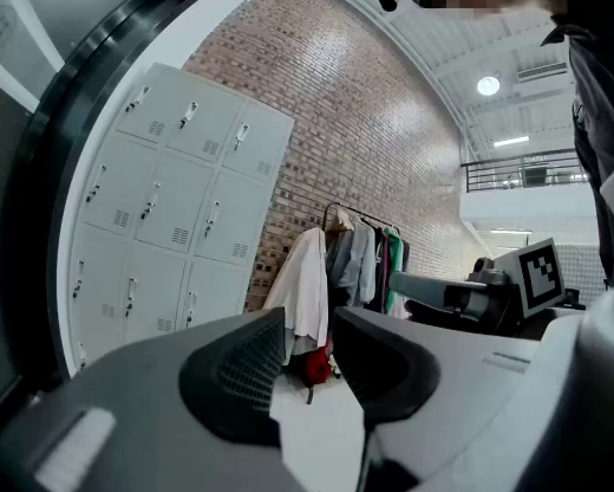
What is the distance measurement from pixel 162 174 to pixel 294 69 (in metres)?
1.617

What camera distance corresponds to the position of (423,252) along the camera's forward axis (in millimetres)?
2682

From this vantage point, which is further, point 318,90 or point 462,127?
point 462,127

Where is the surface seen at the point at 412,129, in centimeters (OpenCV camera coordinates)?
(177.0, -189.4, 231.3)

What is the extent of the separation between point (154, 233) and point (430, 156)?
3939mm

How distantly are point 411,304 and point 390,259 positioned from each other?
144.9 cm

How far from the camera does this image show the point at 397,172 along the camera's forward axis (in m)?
2.125

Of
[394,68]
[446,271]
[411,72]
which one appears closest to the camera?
[394,68]

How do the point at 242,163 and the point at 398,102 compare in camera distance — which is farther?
the point at 398,102

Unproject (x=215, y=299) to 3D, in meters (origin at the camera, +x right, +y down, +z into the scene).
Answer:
(-0.454, 0.276, 0.833)

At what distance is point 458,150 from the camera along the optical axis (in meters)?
3.726

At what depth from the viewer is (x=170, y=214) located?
0.688 meters

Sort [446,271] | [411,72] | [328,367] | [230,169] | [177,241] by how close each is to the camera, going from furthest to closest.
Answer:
[446,271], [411,72], [328,367], [230,169], [177,241]

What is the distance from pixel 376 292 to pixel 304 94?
191.2cm

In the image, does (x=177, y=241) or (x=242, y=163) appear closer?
(x=177, y=241)

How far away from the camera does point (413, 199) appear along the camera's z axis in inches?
94.12

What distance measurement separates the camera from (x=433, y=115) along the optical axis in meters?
2.815

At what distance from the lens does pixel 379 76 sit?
1.842 metres

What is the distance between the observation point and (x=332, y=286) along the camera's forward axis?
4.719 feet

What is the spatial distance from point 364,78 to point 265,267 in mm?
2632

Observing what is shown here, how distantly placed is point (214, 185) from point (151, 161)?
0.322m

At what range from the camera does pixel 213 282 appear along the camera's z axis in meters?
0.820

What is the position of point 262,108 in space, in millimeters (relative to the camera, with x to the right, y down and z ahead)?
(-257, -772, 817)
